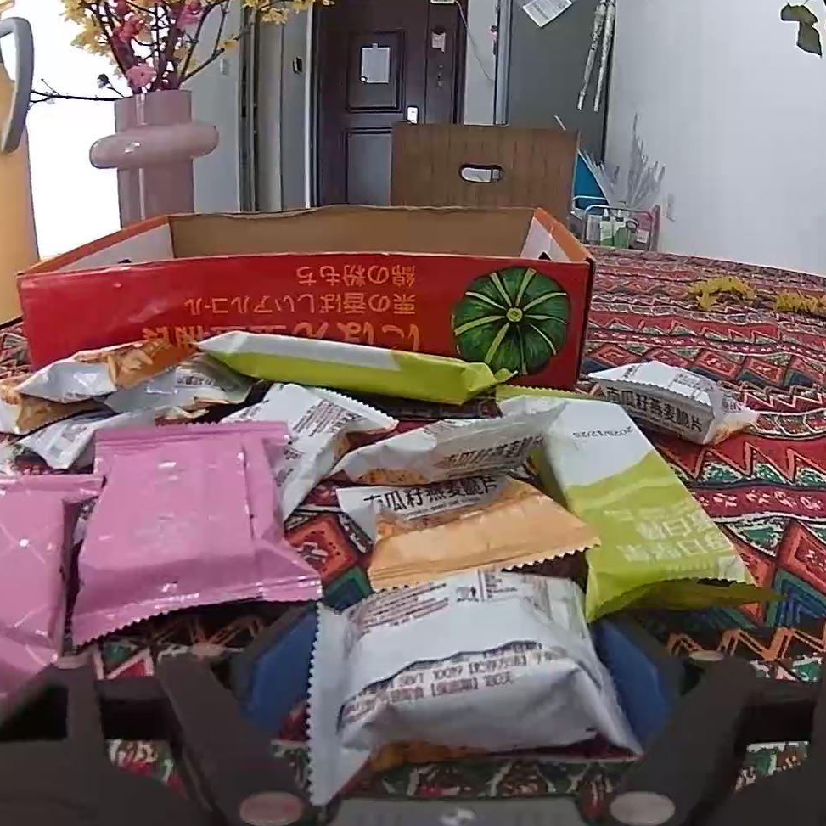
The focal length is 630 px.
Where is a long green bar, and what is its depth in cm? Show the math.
Location: (356, 367)
Edge pixels: (197, 347), (498, 387)
Span in the image = √((498 - 197)² + (387 - 347)²) = 304 px
Physical span ≈ 13.5 cm
Depth = focal length × physical span / span in the image = 630 × 13.5 / 304 = 28.0 cm
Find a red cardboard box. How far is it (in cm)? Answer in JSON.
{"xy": [306, 305], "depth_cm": 29.9}
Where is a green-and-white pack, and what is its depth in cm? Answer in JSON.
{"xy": [637, 525], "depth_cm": 18.3}
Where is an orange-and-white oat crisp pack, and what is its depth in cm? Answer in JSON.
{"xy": [475, 532], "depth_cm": 16.2}
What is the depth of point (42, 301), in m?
0.292
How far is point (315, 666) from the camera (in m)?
0.117
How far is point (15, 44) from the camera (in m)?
0.323
